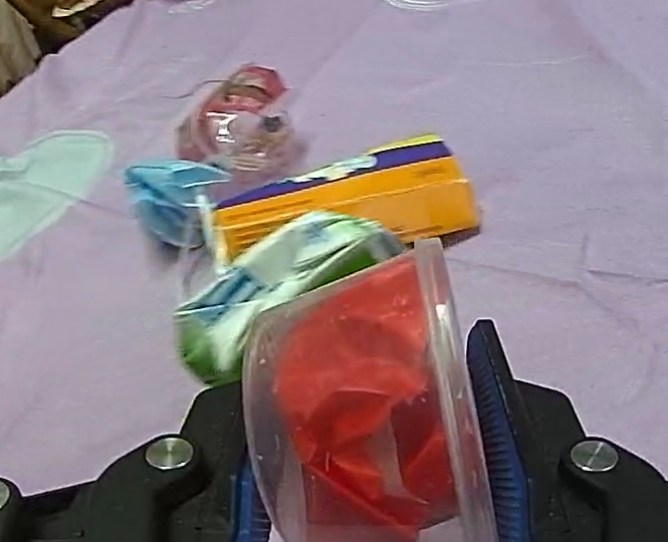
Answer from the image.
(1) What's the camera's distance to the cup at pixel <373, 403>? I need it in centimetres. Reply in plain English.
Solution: The cup at pixel <373, 403> appears at a camera distance of 8.5 centimetres.
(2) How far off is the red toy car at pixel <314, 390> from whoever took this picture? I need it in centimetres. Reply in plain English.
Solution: The camera can't see the red toy car from here.
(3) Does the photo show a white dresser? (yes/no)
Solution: no
